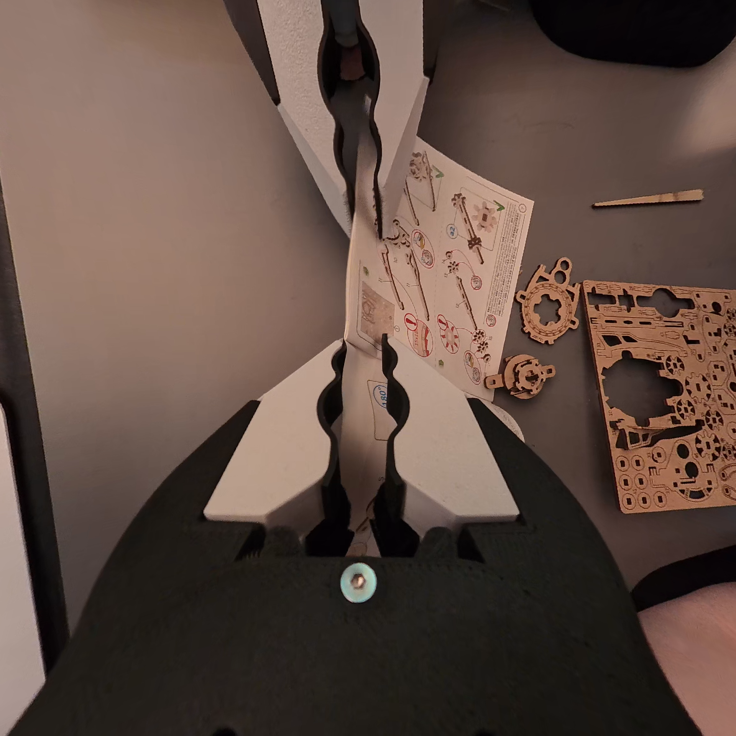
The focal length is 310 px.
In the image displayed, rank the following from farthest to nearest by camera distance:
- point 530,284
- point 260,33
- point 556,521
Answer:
point 530,284
point 260,33
point 556,521

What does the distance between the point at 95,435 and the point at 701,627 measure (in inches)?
15.37

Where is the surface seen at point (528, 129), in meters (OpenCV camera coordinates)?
(0.121, -0.180, 0.233)

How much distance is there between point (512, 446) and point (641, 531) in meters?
0.264

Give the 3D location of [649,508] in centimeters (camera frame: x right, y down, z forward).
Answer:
(18.9, 9.4, 20.8)

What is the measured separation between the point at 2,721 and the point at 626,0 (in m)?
0.607

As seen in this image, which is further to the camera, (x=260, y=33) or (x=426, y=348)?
(x=426, y=348)

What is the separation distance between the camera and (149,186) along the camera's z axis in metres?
0.189

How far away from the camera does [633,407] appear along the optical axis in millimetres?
243

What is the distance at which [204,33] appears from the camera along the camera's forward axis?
0.195m

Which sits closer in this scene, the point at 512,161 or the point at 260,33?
the point at 260,33

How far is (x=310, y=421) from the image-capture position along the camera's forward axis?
87 mm

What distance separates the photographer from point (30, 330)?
177mm

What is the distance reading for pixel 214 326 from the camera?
193mm

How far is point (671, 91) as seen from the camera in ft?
0.835

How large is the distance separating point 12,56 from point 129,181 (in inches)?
3.54

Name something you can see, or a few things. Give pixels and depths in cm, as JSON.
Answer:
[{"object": "instruction booklet", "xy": [458, 278], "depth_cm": 21.9}, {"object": "laser-cut wooden sheet", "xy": [661, 346], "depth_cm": 23.5}, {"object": "thin wooden stick", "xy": [649, 199], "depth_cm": 24.5}, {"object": "small round wooden assembly", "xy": [521, 374], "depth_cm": 20.6}]

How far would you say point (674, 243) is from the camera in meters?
0.253
